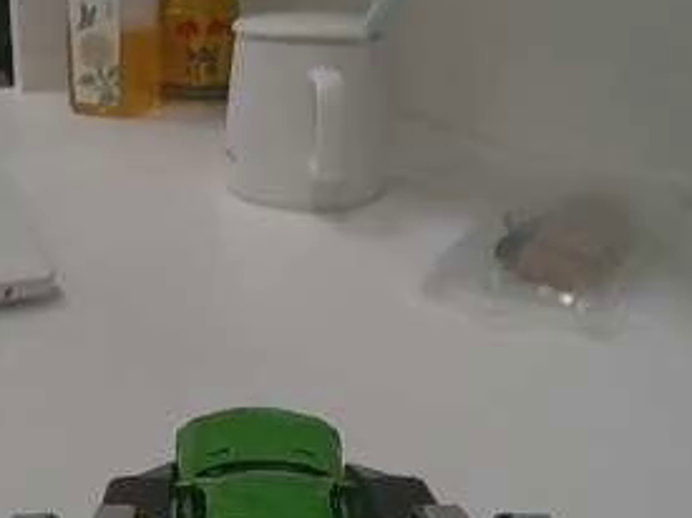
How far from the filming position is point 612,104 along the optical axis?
617mm

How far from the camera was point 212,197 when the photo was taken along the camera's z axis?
21.74 inches

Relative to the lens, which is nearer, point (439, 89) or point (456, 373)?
point (456, 373)

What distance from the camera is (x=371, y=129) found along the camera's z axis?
0.531 metres

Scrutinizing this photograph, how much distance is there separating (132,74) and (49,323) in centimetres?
36.9

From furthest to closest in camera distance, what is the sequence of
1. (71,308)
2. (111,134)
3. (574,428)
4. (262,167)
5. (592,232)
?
(111,134), (262,167), (592,232), (71,308), (574,428)

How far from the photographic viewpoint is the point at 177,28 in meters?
0.744

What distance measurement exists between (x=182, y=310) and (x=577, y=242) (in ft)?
0.601

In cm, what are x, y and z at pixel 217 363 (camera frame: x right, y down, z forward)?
(-4.8, 3.9, 36.4)

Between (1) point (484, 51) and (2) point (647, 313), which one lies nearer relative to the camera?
(2) point (647, 313)

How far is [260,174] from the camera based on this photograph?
0.533 m

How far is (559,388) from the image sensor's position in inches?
14.33

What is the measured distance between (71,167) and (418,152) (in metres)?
0.230

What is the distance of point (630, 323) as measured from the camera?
421 mm

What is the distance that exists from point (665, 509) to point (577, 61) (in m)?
0.390

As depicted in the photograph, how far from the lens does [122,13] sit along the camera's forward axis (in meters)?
0.691

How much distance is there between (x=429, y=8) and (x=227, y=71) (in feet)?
0.520

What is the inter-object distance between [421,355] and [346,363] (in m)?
0.030

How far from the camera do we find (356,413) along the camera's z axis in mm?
338

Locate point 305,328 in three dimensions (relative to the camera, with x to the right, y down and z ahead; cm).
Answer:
(-1.7, 2.8, 39.9)

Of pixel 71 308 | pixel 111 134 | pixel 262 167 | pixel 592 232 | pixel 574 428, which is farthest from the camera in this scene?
pixel 111 134

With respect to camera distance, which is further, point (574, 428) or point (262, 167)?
point (262, 167)

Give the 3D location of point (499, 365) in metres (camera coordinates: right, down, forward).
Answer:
(0.056, 0.040, 0.378)
